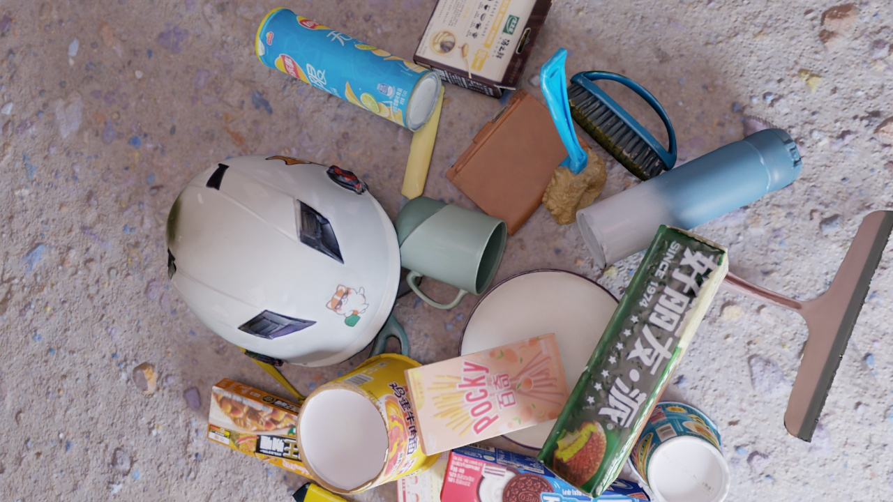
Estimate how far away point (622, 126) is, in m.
0.647
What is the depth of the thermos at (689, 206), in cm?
63.7
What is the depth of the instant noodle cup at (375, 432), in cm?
66.3
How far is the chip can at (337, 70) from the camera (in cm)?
72.9
